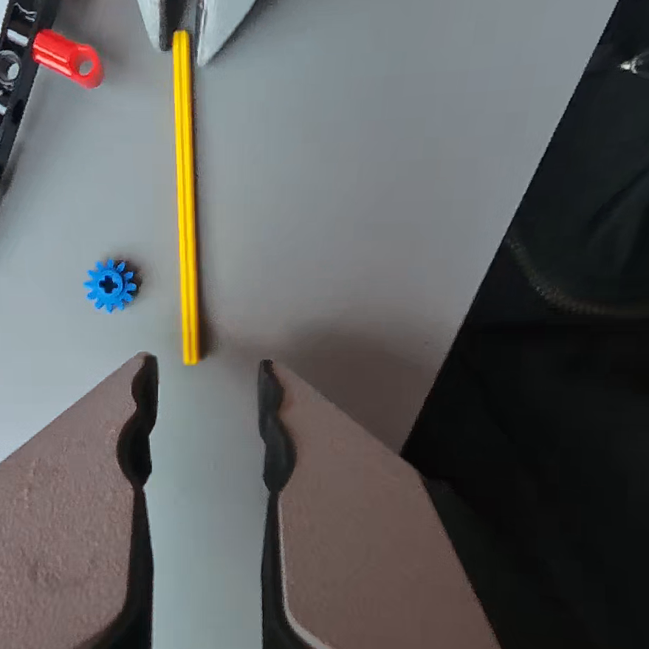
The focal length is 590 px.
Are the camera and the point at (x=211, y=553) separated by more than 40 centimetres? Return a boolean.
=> false
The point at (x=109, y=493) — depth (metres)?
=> approximately 0.083 metres
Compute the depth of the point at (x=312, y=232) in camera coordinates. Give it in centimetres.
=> approximately 17.6 centimetres
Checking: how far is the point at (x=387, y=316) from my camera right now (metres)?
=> approximately 0.179 metres
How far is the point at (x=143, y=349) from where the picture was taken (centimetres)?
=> approximately 16.1 centimetres
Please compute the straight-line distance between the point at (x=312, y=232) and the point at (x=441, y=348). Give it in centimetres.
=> approximately 5.0 centimetres
